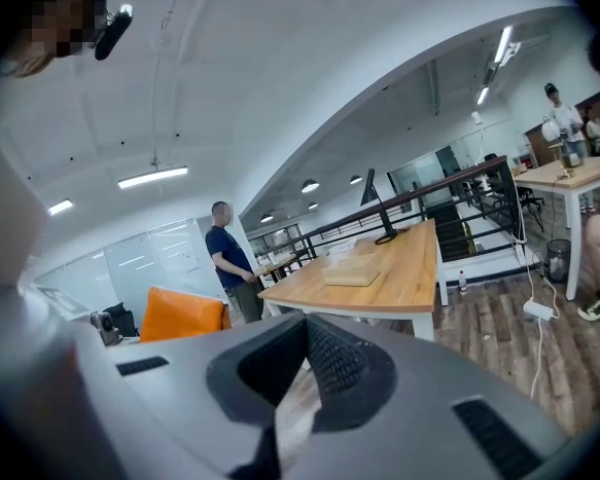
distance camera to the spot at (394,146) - 5.11 m
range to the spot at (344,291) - 0.58 m
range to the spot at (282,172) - 2.49 m
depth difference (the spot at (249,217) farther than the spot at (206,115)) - 3.82 m
